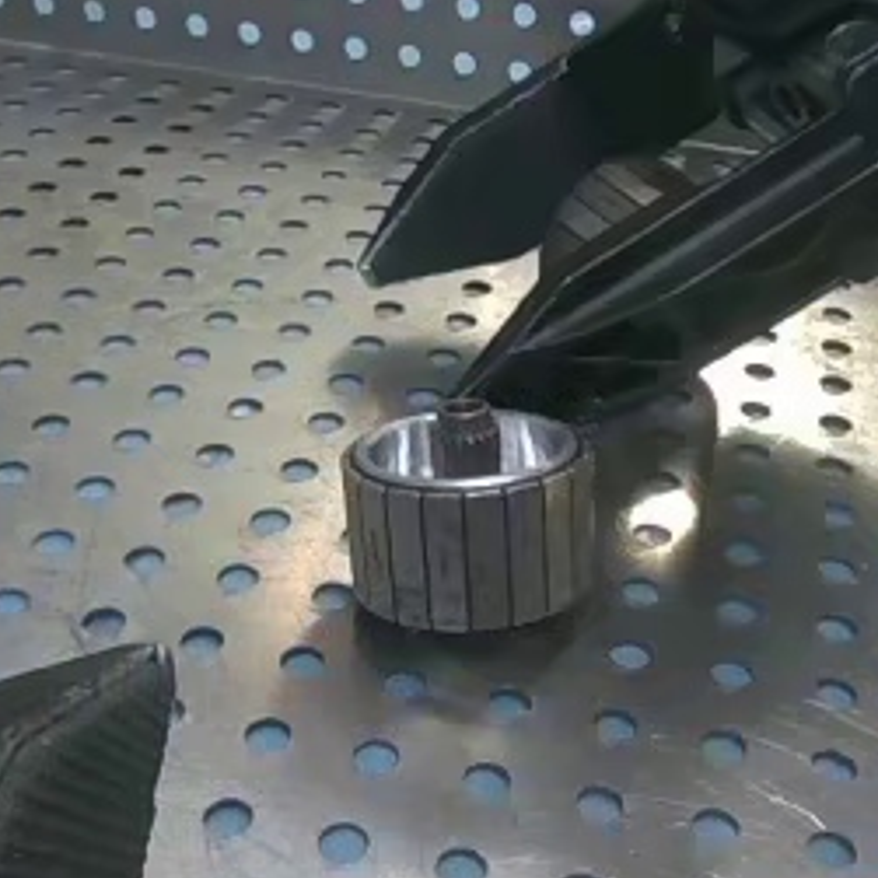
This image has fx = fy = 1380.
Give your best guess for how wide the metal roller at (470, 494) is.
a) 3.5 cm b) 1.7 cm
a) 3.5 cm
